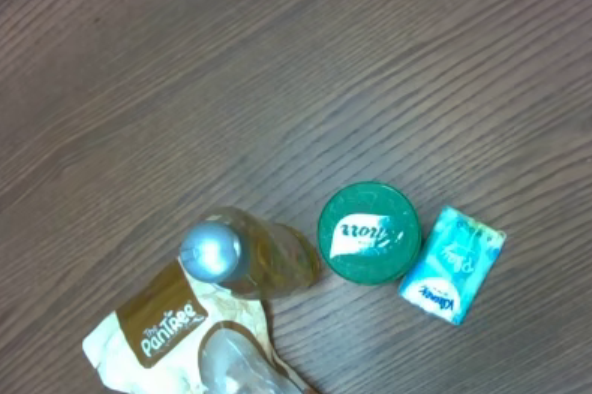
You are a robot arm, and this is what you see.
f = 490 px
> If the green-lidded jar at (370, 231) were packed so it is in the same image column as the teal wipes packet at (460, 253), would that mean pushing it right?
Yes
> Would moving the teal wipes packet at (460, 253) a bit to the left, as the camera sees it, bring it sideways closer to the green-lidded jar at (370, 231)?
Yes
